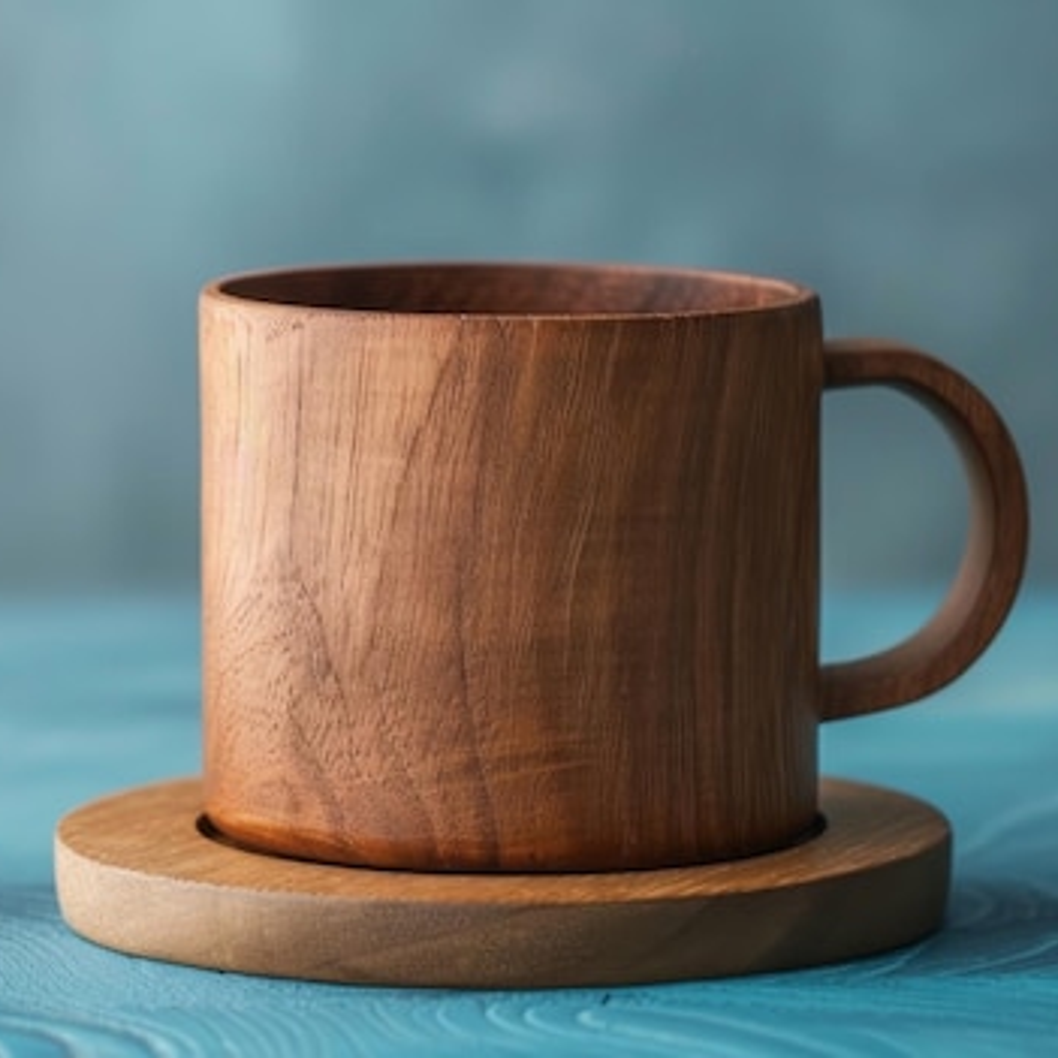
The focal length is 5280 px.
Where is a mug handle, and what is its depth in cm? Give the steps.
Pixel: (981, 550)
Edges: (929, 691), (947, 369)
Span in pixels = √((947 − 929)² + (691 − 369)²) = 323 px
Physical span ≈ 4.6 cm
Distance from the camera = focal length × physical span / span in pixels = 5280 × 4.6 / 323 = 75.2 cm
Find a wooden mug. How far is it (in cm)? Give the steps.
Pixel: (544, 562)
Edges: (206, 580), (1026, 538)
Span in pixels = √((1026 − 206)² + (580 − 538)²) = 821 px
Physical span ≈ 11.0 cm
Distance from the camera = focal length × physical span / span in pixels = 5280 × 11.0 / 821 = 70.7 cm
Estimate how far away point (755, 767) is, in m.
0.720
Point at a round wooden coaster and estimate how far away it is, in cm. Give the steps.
Pixel: (501, 917)
Edges: (61, 899), (941, 905)
Span in pixels = √((941 − 61)² + (905 − 899)²) = 880 px
Physical span ≈ 11.7 cm
Distance from the camera = focal length × physical span / span in pixels = 5280 × 11.7 / 880 = 70.2 cm
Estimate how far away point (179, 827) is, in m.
0.738
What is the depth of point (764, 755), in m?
0.722
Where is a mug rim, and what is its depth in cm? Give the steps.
Pixel: (541, 272)
Edges: (203, 290), (818, 296)
Span in pixels = √((818 − 203)² + (296 − 290)²) = 615 px
Physical span ≈ 8.7 cm
Distance from the camera = focal length × physical span / span in pixels = 5280 × 8.7 / 615 = 74.7 cm
